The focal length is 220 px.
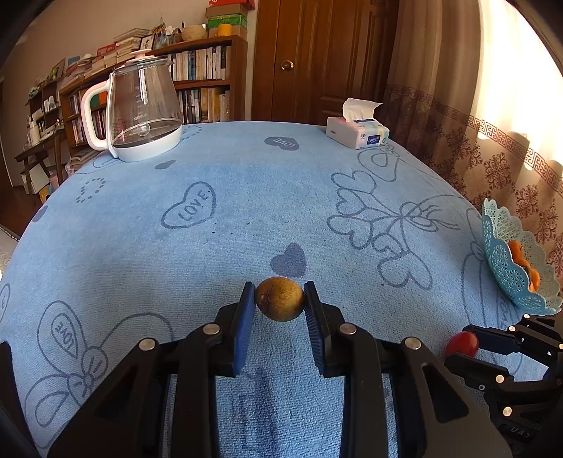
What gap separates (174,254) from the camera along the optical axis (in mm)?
172

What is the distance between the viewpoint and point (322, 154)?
0.35 meters

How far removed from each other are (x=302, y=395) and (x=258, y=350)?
4.1 cm

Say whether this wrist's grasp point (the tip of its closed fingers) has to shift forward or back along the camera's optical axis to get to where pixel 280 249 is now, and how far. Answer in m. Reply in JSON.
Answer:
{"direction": "forward", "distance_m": 0.058}

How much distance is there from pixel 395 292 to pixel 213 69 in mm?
1280

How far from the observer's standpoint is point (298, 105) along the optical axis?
1166 millimetres

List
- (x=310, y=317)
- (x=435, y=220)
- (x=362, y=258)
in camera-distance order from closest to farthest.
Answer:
(x=310, y=317) < (x=362, y=258) < (x=435, y=220)

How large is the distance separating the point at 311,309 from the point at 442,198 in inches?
13.63

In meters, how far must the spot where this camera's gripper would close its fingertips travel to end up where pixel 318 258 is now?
0.07

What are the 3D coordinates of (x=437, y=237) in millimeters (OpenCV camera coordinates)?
(197, 7, 217)

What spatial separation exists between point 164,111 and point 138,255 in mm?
284

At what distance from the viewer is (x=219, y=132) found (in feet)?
1.33

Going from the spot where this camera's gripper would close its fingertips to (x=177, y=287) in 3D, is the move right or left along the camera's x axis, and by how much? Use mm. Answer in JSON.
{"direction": "left", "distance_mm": 78}

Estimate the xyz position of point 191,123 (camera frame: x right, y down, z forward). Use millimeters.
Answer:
(-533, -656, 1114)

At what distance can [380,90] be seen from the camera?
39.59 inches

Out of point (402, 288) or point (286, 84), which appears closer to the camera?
point (402, 288)

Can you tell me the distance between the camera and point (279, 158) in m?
0.32

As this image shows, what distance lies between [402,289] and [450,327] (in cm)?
6.2

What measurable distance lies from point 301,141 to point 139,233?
333 millimetres

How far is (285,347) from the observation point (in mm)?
124

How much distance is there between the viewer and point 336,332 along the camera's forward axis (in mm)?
78

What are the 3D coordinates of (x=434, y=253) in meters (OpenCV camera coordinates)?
(0.172, 0.024, 0.196)

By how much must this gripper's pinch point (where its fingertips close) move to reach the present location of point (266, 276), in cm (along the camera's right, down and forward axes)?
(-1.0, -0.1, 3.6)

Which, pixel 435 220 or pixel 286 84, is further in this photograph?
pixel 286 84

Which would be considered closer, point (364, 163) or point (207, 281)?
point (207, 281)

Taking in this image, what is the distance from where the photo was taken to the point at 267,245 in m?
0.19

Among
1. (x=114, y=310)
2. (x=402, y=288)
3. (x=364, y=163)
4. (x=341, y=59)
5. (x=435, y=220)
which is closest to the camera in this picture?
(x=114, y=310)
